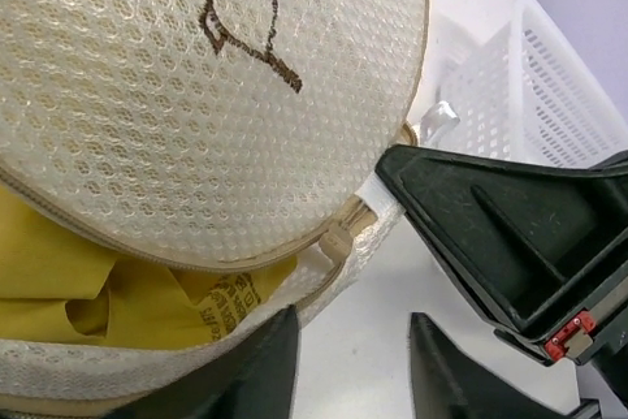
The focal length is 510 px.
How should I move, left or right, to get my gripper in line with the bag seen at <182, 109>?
Left
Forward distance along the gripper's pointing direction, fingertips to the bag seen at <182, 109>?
0.6 in
